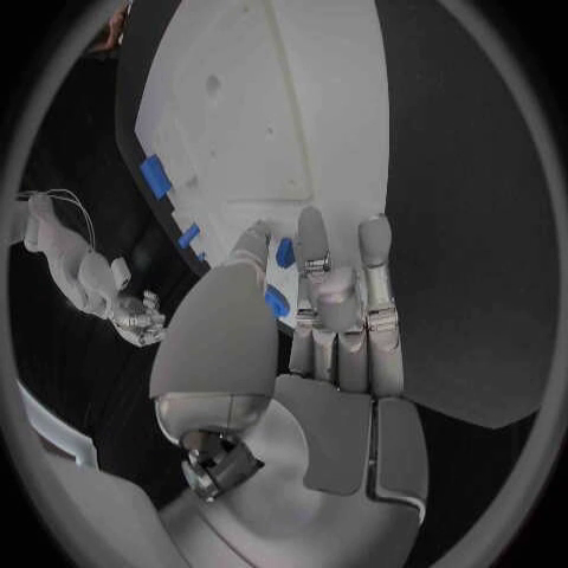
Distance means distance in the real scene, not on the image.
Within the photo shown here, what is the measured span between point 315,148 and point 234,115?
0.204 ft

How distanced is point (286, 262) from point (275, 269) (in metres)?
0.07

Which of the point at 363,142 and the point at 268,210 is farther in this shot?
the point at 268,210

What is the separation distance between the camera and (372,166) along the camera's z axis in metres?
0.07

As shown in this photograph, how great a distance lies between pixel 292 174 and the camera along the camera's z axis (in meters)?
0.10

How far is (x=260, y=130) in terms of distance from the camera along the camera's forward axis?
8.8 centimetres

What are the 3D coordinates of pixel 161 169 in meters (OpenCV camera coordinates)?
(-0.206, -0.151, 0.191)

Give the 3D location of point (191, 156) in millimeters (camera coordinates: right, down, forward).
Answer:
(-113, -121, 147)

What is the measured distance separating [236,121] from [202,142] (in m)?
0.06

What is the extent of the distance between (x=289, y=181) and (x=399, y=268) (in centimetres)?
9.9

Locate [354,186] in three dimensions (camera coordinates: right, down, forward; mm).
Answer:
(42, -49, 89)

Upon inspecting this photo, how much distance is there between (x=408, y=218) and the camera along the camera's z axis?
8.2 centimetres

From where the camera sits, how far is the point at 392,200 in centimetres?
8.3

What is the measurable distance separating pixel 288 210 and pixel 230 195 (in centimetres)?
6.9

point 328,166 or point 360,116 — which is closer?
point 360,116

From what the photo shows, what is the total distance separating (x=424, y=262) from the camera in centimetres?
9.0

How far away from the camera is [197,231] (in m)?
0.23

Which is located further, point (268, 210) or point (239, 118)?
point (268, 210)

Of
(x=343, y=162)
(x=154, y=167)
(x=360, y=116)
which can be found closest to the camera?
(x=360, y=116)

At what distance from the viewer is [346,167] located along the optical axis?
0.08 metres

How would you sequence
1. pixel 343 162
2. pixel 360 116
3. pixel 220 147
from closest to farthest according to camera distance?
pixel 360 116 → pixel 343 162 → pixel 220 147

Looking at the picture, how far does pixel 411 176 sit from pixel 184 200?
299 millimetres

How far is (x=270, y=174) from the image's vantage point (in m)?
0.11
